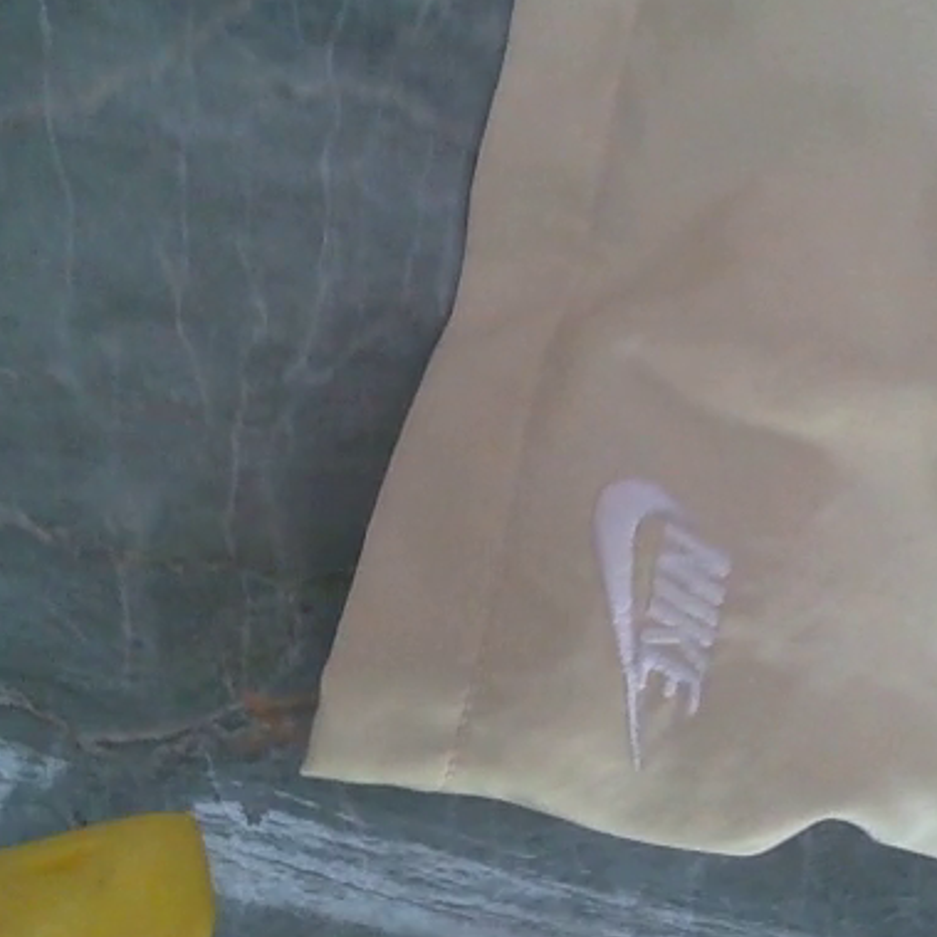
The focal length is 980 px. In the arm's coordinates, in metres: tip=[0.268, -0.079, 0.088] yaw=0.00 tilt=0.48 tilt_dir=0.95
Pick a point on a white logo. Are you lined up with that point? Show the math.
White logo: at (658, 611)
Spot straight below the gripper: (516, 681)
Gap right in the picture ≈ 0.025 m
Gap up in the picture ≈ 0.008 m
Picture right, in the arm's axes = (cos(yaw), sin(yaw)) = (cos(0.00), sin(0.00)) = (1.000, 0.000)
Picture up, in the arm's axes = (-sin(yaw), cos(yaw)) = (0.000, 1.000)
Move = gap right × picture right + gap up × picture up = 0.025 × (1.000, 0.000) + 0.008 × (0.000, 1.000) = (0.025, 0.008) m
New position = tip + move = (0.268, -0.079) + (0.025, 0.008) = (0.293, -0.071) m
Length of the move = √(0.025² + 0.008²) = 0.026 m
Lined up (within 0.02 m)? 0.026 ≥ 0.02, so no
